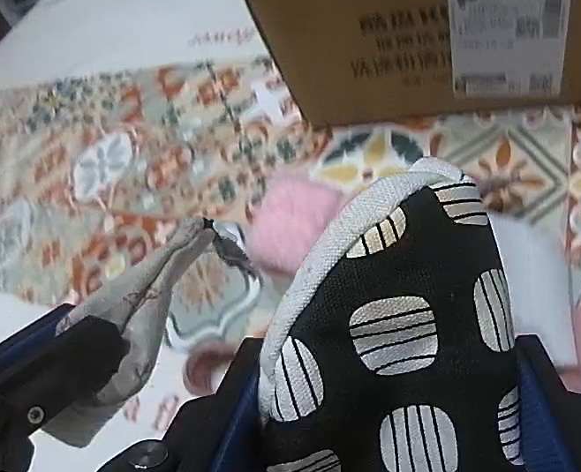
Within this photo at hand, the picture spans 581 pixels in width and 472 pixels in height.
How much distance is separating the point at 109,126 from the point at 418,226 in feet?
1.638

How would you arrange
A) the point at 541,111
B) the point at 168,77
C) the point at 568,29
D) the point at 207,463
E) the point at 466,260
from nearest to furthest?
the point at 207,463, the point at 466,260, the point at 568,29, the point at 541,111, the point at 168,77

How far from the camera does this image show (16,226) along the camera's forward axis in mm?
507

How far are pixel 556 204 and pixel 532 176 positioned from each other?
0.087 feet

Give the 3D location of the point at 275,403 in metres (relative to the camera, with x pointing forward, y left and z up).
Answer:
(0.096, 0.003, -0.030)

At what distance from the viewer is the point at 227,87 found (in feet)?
1.620

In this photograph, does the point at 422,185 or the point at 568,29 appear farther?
the point at 568,29

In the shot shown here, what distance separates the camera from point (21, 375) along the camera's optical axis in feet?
0.406

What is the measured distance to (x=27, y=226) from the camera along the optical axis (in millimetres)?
497

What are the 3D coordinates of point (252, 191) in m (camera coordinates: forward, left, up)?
(0.401, 0.029, 0.033)

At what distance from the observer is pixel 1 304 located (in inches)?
17.59

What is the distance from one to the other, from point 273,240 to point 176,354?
113mm

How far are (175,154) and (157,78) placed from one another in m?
0.141

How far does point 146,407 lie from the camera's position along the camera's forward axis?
32.8 centimetres

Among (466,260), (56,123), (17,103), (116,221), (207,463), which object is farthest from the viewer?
(17,103)

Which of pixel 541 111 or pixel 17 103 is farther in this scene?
pixel 17 103

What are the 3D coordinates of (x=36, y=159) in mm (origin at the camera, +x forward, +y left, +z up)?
(567, 291, 81)

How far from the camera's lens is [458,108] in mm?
357

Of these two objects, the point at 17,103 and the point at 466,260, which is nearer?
the point at 466,260

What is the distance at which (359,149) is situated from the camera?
0.383 metres

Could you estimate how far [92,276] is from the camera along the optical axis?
1.368 feet

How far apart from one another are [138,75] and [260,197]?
28.3 cm

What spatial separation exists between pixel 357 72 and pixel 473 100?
0.082 meters
